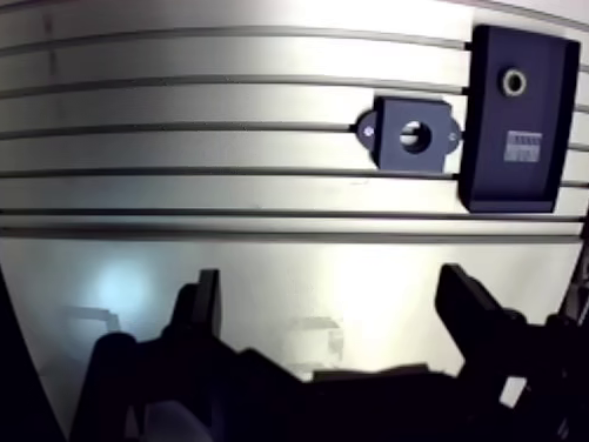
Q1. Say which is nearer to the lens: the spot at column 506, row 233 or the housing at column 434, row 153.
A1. housing at column 434, row 153

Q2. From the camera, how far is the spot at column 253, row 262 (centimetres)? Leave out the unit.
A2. 52.3

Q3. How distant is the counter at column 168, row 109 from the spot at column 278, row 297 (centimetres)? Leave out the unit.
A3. 25.8

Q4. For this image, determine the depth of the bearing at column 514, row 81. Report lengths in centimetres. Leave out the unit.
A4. 44.5

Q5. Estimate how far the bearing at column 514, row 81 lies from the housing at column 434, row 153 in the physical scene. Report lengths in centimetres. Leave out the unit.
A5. 13.0

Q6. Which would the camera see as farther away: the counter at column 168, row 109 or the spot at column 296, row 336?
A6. spot at column 296, row 336

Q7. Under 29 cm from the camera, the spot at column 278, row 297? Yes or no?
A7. no

